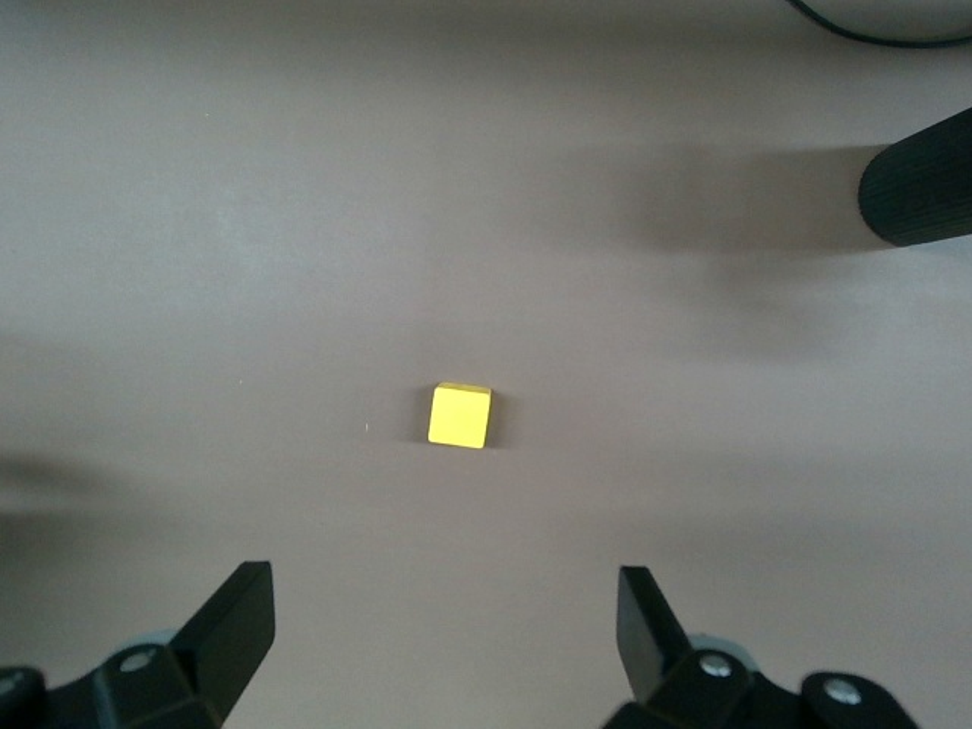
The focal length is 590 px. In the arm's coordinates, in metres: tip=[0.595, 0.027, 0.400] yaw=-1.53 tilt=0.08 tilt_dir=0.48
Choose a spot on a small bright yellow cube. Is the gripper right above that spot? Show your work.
Small bright yellow cube: pixel (460, 406)
Where the gripper would land: (487, 415)
Offset right in the picture ≈ -0.024 m
Offset up in the picture ≈ 0.009 m
Picture right, in the arm's axes = (cos(yaw), sin(yaw)) = (cos(-1.53), sin(-1.53)) = (0.041, -0.999)
Picture up, in the arm's axes = (-sin(yaw), cos(yaw)) = (0.999, 0.041)
Move = offset right * picture right + offset up * picture up = -0.024 * (0.041, -0.999) + 0.009 * (0.999, 0.041) = (0.008, 0.024) m
Target = tip + move = (0.595, 0.027) + (0.008, 0.024) = (0.603, 0.051) m
Distance to move = sqrt(0.008^2 + 0.024^2) = 0.025 m
Lined up (within 0.02 m)? 0.025 >= 0.02, so no
